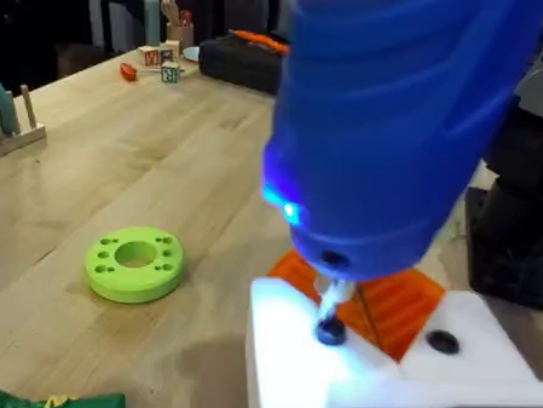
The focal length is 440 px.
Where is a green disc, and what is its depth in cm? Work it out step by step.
Pixel: (134, 256)
Edges: (86, 265), (182, 265)
Size in pixels = 182 − 86 = 96 px
Physical size ≈ 8.3 cm
Distance = focal length × physical size ÷ size in pixels = 440 × 8.3 ÷ 96 = 38.0 cm
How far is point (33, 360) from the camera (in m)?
0.326
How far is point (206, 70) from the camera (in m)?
0.878
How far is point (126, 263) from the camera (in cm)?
41.2
